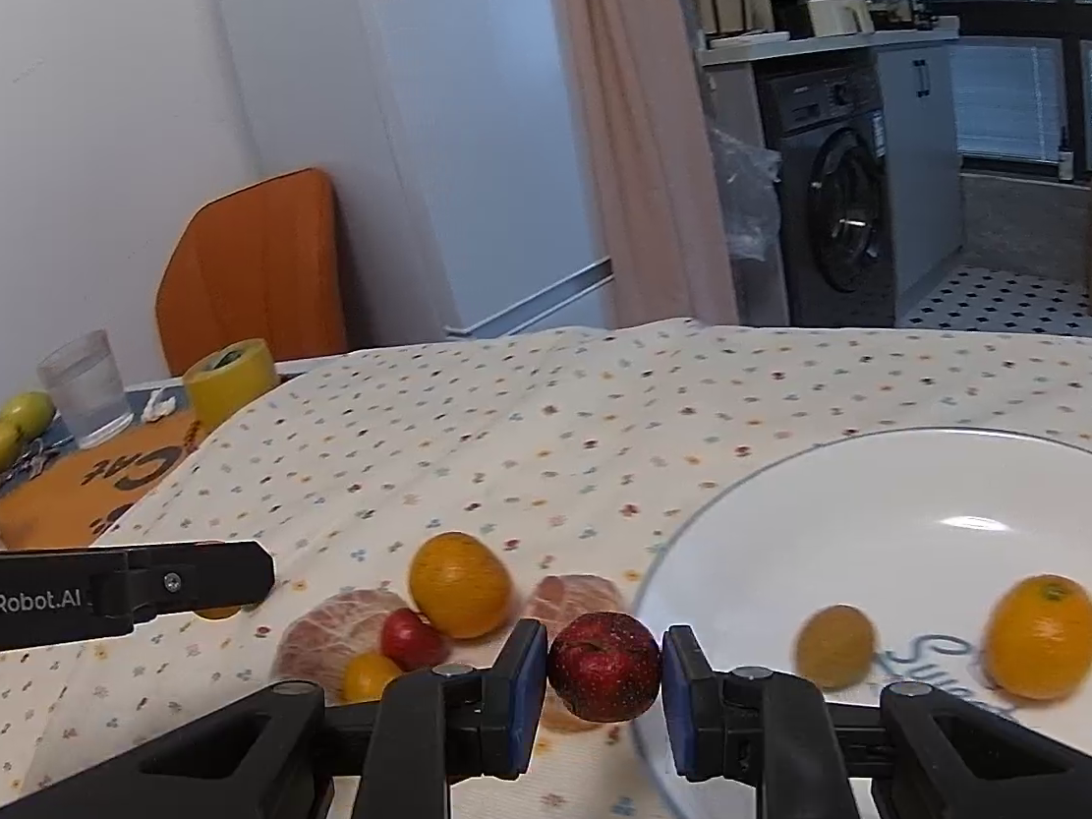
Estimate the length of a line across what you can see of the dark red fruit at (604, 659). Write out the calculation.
Physical size ≈ 2.1 cm
Opposite edges: (604, 611), (604, 723)
Apparent size = 723 - 611 = 112 px
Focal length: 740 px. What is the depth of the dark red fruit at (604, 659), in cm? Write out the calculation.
Depth = focal length × physical size / apparent size = 740 × 2.1 / 112 = 13.9 cm
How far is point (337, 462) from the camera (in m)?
0.445
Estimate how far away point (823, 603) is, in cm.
25.2
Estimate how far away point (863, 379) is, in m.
0.404
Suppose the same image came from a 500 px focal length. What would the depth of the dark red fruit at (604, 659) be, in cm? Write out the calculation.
Depth = focal length × physical size / apparent size = 500 × 2.1 / 112 = 9.4 cm
